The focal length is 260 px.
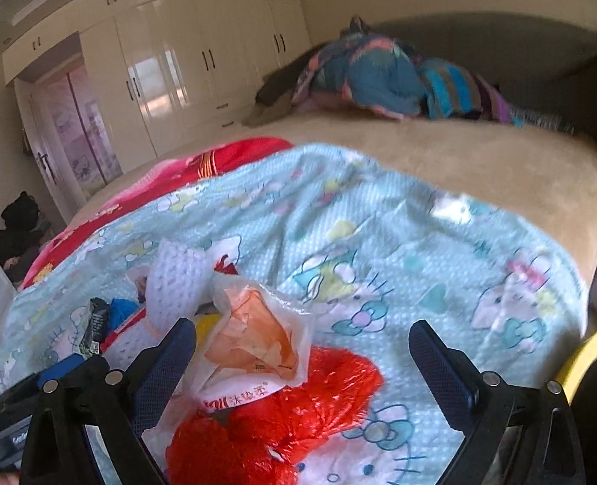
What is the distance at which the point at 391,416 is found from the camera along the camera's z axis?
133 mm

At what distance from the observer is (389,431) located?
4.92 inches

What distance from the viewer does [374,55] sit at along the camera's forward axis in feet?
2.498

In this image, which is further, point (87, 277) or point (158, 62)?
point (158, 62)

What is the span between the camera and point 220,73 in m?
2.191

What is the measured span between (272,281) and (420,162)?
1.392ft

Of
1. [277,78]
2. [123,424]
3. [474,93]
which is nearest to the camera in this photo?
[123,424]

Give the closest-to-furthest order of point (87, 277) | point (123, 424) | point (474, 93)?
point (123, 424) < point (87, 277) < point (474, 93)

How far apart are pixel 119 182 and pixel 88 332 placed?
1.296 meters

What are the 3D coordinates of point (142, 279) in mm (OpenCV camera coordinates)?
(-204, 47, 297)

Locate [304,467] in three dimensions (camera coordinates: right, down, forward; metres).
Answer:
(0.003, 0.143, 0.122)

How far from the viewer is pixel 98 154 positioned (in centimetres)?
251.5

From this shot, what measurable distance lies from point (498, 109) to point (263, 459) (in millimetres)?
1130

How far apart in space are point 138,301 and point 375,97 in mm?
904

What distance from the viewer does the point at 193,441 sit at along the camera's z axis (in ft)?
0.309

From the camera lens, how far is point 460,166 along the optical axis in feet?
1.486

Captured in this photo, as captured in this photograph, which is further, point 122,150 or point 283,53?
point 283,53

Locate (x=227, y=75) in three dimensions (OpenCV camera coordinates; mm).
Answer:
(-738, -1721, 2232)

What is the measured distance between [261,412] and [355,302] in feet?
0.449

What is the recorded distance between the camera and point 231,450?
3.66 inches

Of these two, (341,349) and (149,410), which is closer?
(149,410)

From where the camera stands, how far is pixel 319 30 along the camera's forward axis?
218.4 cm

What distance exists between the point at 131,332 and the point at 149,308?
1.21 inches
